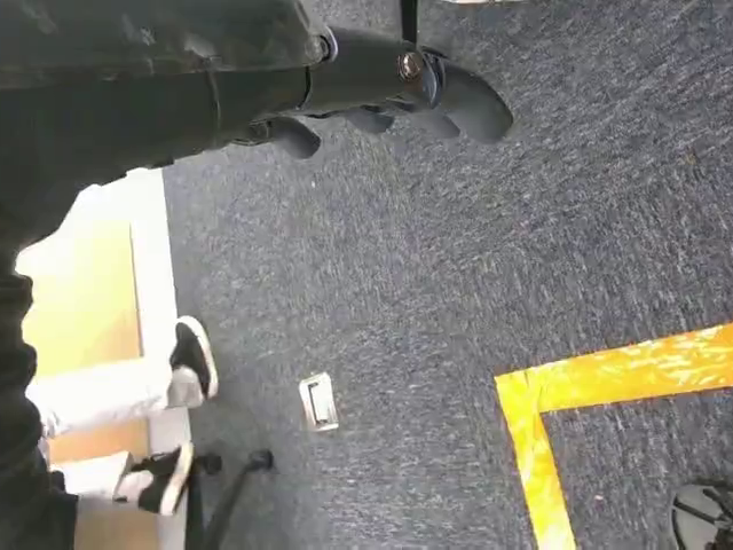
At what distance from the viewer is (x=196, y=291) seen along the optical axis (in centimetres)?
133.0

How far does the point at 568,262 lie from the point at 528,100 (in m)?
0.19

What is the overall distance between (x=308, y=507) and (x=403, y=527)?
269 mm

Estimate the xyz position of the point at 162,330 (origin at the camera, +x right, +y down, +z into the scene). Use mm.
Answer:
(-614, 167, 1497)

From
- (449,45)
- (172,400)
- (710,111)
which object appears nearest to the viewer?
(710,111)

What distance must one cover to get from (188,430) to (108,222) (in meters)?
0.68

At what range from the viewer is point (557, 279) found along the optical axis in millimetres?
536

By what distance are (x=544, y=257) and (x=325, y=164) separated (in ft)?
1.50

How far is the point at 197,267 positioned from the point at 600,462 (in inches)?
43.01

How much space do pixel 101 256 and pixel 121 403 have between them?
21.63 inches

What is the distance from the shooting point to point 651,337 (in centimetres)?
46.0

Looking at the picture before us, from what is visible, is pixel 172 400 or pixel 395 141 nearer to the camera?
pixel 395 141

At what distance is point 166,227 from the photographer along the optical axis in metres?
1.52

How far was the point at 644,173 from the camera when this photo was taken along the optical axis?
462 mm

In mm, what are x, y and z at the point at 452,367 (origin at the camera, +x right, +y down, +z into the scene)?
(117, 124, 657)

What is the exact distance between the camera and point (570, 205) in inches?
20.51

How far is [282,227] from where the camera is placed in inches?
38.73

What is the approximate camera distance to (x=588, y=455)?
511 mm

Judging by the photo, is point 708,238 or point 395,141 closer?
point 708,238

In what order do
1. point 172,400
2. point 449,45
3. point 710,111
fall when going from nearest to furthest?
1. point 710,111
2. point 449,45
3. point 172,400

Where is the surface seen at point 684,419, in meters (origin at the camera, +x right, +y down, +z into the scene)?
(0.295, 0.134, 0.439)

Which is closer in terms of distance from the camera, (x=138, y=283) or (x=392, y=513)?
(x=392, y=513)

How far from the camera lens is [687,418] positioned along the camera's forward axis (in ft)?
1.43
